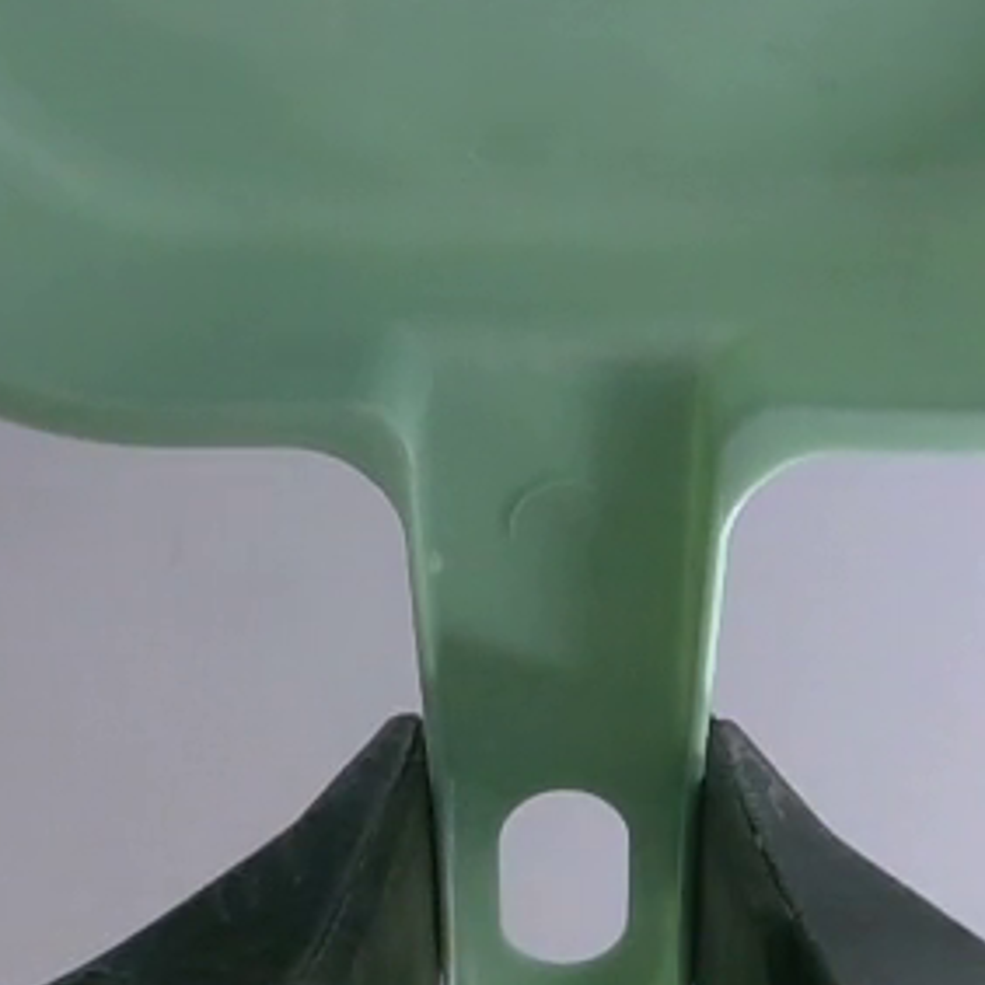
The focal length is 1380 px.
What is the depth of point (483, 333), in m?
0.11
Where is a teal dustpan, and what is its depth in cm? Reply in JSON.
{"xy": [578, 113], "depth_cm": 12.0}
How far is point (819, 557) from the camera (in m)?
0.33
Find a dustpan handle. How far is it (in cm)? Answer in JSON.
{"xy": [564, 515], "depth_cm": 11.6}
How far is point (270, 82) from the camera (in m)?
0.12
